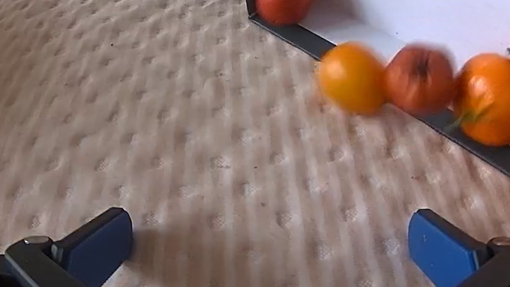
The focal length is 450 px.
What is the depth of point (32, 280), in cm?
7.8
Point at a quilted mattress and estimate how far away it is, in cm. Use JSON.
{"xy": [92, 92], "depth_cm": 22.0}
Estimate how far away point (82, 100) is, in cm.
21.6
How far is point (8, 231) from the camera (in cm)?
15.6
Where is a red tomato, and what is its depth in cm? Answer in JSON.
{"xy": [419, 80], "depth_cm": 17.8}
